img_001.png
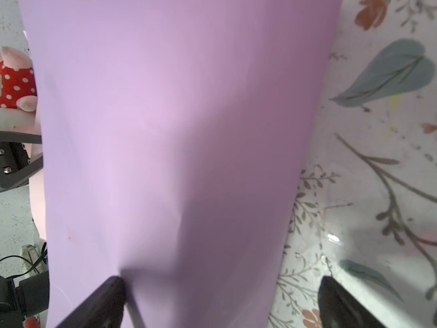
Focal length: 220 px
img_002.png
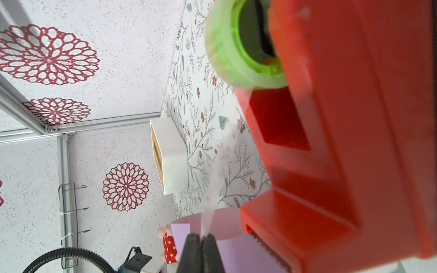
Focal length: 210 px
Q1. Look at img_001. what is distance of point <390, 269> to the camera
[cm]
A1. About 9.3 centimeters from the camera.

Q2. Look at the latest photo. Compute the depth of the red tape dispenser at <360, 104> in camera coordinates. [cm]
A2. Roughly 7.6 centimeters.

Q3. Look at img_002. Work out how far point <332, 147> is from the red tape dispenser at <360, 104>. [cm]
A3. About 1.6 centimeters, straight-line.

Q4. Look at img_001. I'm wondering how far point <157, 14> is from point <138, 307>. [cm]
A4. I get 10.4 centimeters.

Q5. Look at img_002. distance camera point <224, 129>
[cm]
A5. I'd say 28.2 centimeters.

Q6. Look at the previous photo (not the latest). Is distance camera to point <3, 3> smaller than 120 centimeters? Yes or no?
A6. Yes

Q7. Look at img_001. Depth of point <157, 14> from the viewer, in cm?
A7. 6.2 centimeters or so.

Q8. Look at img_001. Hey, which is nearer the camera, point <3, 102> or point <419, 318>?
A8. Point <419, 318>, I think.

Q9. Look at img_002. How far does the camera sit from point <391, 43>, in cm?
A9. Depth: 7.6 centimeters.

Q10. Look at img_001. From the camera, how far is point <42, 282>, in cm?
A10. 40.2 centimeters or so.

